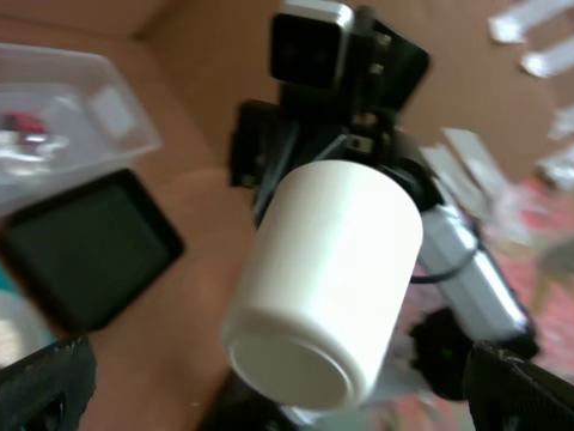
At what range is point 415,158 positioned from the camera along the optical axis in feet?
1.00

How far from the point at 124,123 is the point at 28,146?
0.20 meters

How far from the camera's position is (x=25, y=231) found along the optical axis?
0.51 metres

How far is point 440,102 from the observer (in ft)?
3.13

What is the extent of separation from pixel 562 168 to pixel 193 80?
1.12 m

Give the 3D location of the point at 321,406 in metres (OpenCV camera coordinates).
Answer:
(0.014, 0.081, 0.164)

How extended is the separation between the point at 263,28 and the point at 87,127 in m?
0.48

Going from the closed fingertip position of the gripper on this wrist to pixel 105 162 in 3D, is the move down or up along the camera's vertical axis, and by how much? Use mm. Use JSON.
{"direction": "up", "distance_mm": 113}

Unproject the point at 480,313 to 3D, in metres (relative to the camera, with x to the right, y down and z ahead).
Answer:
(0.189, 0.096, 0.382)

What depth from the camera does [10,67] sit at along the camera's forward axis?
1.778 feet

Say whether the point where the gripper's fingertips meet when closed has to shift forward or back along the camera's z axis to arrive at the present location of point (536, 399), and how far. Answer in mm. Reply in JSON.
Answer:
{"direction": "back", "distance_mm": 25}

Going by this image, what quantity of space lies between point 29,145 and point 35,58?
14.8cm

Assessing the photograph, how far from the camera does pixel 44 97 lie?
641 millimetres

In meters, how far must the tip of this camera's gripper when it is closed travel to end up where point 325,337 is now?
0.05

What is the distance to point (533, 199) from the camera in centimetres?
123.1

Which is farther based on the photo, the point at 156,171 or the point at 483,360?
the point at 156,171

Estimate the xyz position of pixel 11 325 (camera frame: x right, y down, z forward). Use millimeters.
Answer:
(-310, 123, 427)

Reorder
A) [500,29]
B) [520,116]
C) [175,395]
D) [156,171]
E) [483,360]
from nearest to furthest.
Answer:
[483,360], [175,395], [156,171], [500,29], [520,116]

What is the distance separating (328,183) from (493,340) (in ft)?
1.05

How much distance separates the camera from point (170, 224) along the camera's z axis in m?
0.70

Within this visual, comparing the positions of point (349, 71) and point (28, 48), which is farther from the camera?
point (28, 48)

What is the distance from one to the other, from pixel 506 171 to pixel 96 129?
975mm

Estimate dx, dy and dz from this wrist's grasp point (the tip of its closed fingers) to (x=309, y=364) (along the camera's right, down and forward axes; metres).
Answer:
(0.011, 0.023, 0.054)

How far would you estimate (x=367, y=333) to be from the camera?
0.486ft

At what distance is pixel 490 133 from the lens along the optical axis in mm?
972

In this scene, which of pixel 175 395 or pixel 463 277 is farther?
pixel 175 395

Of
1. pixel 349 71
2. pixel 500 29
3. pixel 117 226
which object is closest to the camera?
pixel 349 71
